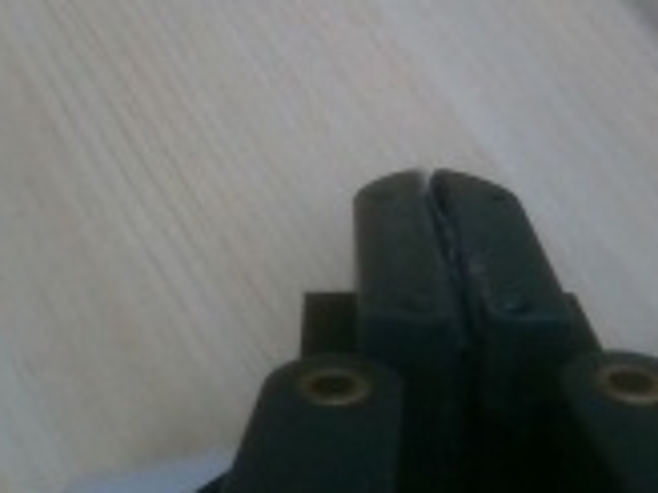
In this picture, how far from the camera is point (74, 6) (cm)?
13.8 centimeters

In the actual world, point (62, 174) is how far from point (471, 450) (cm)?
7.9 centimeters

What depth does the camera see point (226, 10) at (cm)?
13.7 centimeters

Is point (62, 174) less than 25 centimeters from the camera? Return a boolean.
true

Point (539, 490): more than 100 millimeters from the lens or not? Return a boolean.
false

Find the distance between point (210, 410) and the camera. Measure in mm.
121 millimeters

